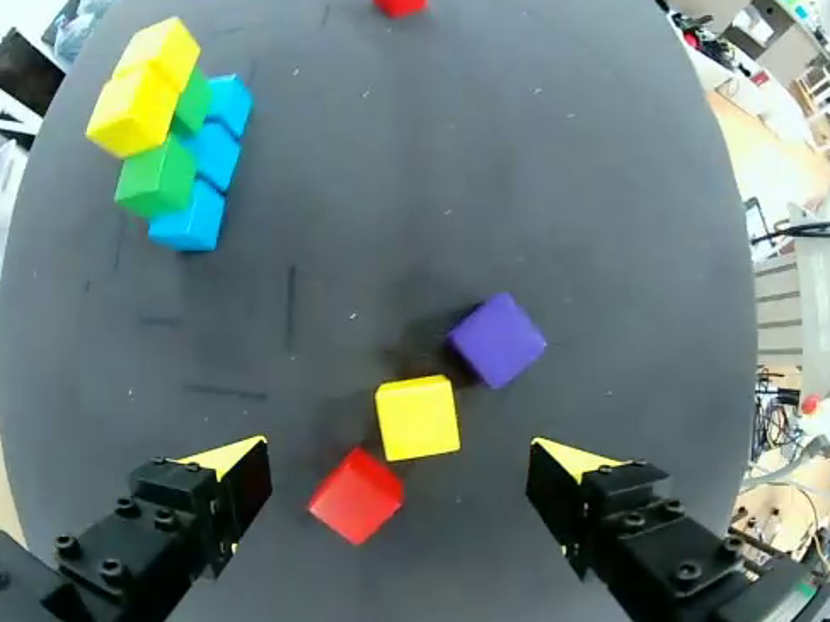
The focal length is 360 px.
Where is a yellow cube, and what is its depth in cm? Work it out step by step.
Location: (416, 408)
Edges: (380, 423), (456, 411)
Span in the image = sqrt((456 - 380)^2 + (423 - 411)^2) = 77 px
Actual span ≈ 3.1 cm
Distance = focal length * actual span / span in the image = 360 * 3.1 / 77 = 14.5 cm
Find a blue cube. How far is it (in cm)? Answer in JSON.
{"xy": [188, 229], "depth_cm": 15.3}
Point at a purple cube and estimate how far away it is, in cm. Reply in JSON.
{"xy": [500, 339], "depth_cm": 14.3}
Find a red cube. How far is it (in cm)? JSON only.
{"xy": [358, 496], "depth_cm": 13.9}
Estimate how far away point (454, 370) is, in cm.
17.2
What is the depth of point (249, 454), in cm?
8.9
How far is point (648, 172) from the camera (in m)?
0.180
